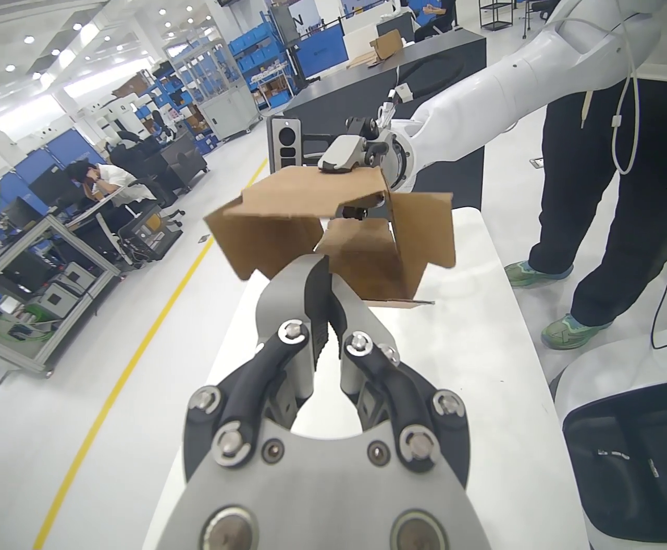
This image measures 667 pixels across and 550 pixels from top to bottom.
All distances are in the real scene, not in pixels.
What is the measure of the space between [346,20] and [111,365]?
7.171 m

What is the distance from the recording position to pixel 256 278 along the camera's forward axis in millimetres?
689

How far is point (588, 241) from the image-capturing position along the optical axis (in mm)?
1070

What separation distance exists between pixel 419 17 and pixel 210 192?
14.551ft

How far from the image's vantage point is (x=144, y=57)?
554.6cm

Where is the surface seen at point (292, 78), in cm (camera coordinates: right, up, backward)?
(-80.7, 483.7, -583.5)

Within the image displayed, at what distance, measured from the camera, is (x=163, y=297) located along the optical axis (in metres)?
2.095

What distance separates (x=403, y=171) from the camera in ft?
0.998

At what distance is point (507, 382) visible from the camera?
0.328 meters

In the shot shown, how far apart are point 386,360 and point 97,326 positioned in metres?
3.037

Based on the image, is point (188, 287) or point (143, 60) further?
point (143, 60)

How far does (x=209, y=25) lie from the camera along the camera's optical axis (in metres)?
5.241

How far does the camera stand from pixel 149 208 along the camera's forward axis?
2.651 m

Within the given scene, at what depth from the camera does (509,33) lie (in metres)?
3.575

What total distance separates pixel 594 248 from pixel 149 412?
2.414 m

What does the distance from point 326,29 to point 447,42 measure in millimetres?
6474

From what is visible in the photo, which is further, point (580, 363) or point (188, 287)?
point (188, 287)

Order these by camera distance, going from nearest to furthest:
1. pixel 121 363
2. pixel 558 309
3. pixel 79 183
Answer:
pixel 558 309 < pixel 121 363 < pixel 79 183

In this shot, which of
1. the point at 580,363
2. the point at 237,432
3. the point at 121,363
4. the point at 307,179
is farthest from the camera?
the point at 121,363

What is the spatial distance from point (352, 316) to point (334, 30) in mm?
7499

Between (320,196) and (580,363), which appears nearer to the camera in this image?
(320,196)

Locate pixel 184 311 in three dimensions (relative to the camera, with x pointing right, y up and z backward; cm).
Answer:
(-107.1, -24.9, -186.3)

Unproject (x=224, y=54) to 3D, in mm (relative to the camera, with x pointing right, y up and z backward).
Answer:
(-2158, 4797, -5044)
